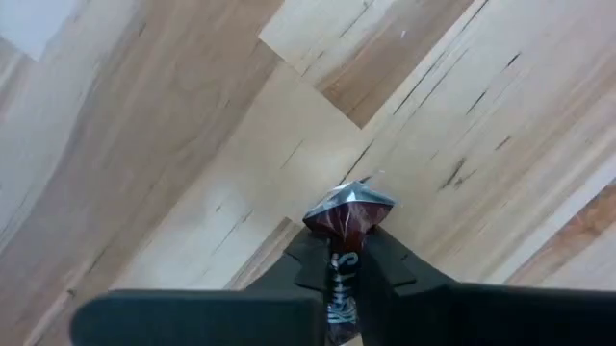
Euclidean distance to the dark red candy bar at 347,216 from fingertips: 0.6 in.
